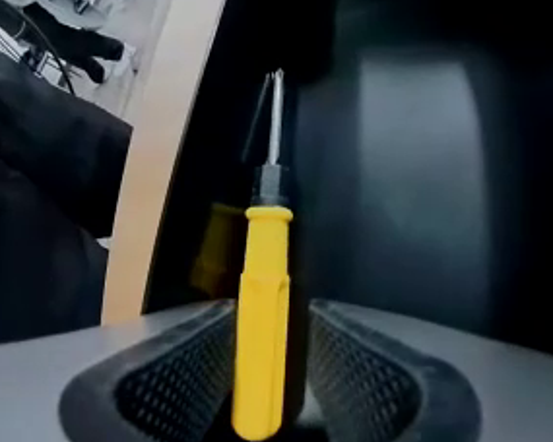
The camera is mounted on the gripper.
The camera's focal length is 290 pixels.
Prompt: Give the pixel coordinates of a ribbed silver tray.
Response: I can't answer that: there isn't a ribbed silver tray in the photo.

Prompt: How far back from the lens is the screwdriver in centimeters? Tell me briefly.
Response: In this image, the depth of the screwdriver is roughly 11.5 centimeters.

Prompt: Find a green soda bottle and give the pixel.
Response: I can't see the green soda bottle here.

